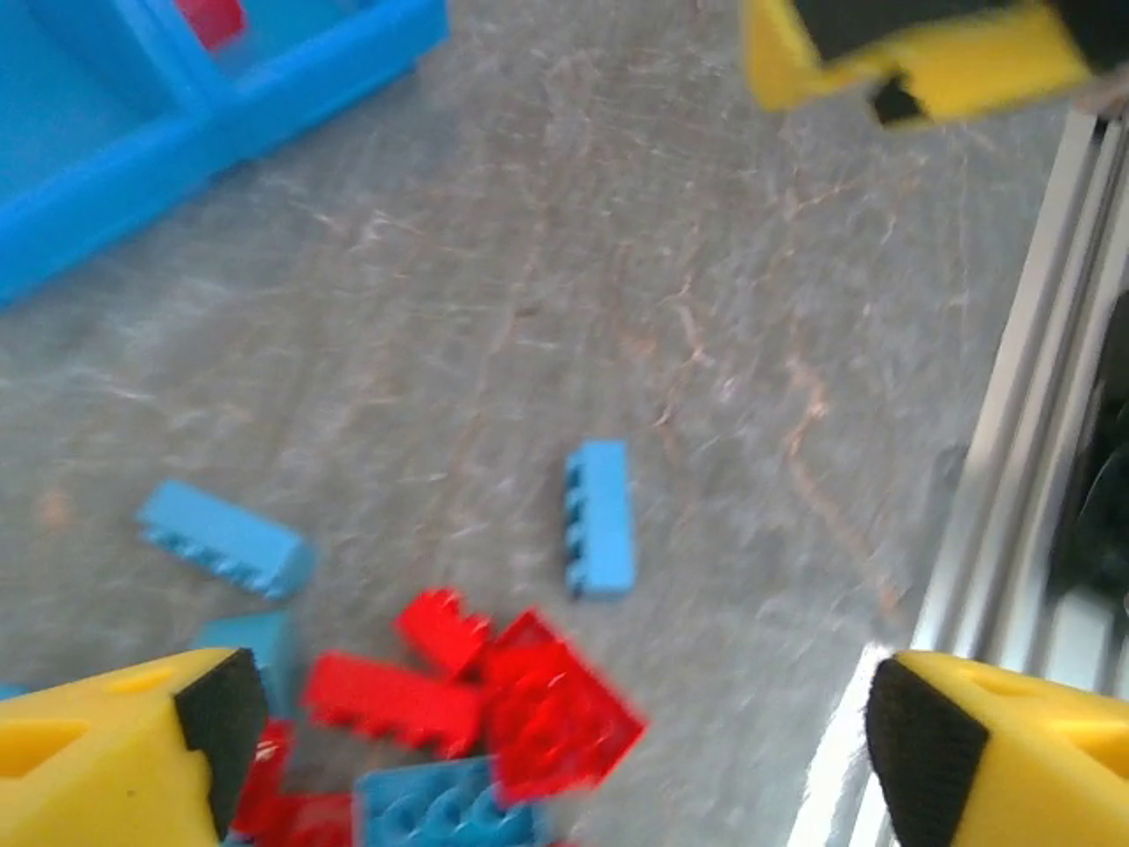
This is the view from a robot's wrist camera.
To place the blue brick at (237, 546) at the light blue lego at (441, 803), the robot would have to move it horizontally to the right in the image.
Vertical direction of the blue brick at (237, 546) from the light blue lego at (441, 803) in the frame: up
